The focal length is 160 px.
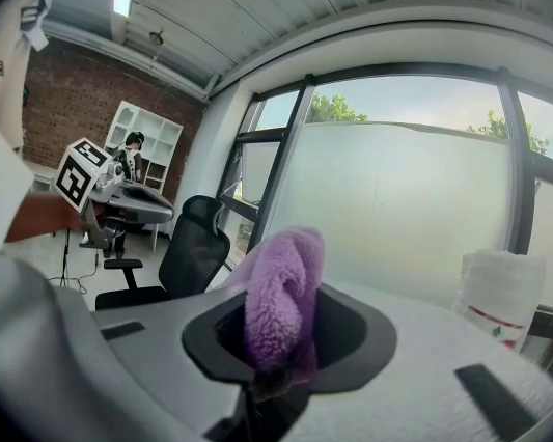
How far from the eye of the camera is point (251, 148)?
6.128 ft

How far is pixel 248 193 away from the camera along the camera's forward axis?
1.833 m

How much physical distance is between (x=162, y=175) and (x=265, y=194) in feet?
6.595

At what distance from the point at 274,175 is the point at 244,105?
4.384 ft

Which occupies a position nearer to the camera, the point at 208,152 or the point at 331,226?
the point at 331,226

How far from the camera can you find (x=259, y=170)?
5.624ft

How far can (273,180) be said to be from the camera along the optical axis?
1.331m

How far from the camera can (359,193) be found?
0.940 metres

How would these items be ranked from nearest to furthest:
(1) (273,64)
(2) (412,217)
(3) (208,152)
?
(2) (412,217)
(1) (273,64)
(3) (208,152)

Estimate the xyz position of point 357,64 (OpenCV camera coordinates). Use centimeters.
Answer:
(68.4, -134.3, 84.6)

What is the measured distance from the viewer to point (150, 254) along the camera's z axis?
197.1 cm

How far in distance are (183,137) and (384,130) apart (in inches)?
117.37

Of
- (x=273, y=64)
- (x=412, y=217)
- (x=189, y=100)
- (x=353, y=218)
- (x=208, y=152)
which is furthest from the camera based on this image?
(x=189, y=100)

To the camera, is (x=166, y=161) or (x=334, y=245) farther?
(x=166, y=161)

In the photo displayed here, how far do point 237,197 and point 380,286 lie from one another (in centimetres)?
177.5

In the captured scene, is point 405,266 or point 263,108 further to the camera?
point 263,108

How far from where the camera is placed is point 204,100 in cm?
214.2

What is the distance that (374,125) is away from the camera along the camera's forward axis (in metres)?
0.863

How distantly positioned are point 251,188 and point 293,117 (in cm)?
90.5

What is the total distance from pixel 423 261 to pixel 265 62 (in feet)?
7.721

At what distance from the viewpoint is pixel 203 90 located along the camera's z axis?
1917 mm

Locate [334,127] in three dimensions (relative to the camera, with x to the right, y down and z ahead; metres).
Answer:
(0.469, -0.763, 1.079)

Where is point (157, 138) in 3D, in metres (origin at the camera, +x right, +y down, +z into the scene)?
(-1.831, -1.166, 1.867)
